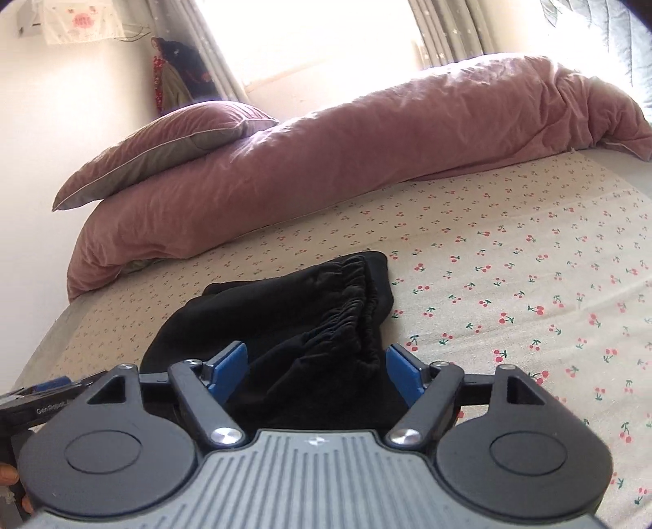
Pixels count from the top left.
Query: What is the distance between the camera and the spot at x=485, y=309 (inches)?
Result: 10.5 inches.
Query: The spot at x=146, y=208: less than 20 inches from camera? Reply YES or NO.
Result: NO.
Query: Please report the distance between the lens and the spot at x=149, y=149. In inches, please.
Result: 24.6 inches.
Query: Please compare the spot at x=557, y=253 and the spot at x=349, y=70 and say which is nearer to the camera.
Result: The spot at x=557, y=253.
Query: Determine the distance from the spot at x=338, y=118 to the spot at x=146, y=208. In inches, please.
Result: 19.2 inches.
